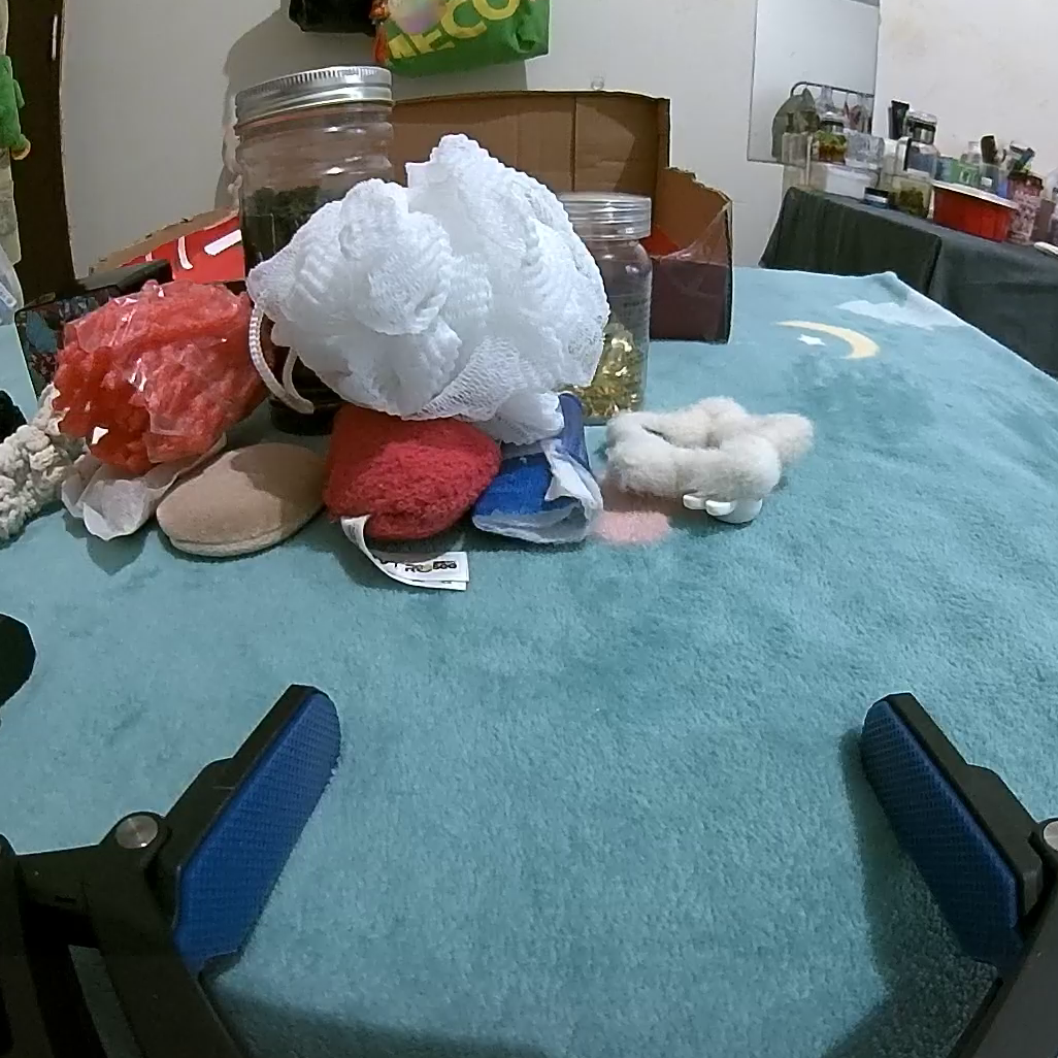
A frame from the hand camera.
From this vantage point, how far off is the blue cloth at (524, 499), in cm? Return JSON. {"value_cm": 15.4}
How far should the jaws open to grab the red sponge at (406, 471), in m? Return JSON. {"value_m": 0.028}
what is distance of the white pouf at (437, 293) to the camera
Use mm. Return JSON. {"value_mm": 126}
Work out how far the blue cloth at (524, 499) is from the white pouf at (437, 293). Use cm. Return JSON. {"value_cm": 5.4}
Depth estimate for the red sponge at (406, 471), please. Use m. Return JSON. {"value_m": 0.140}
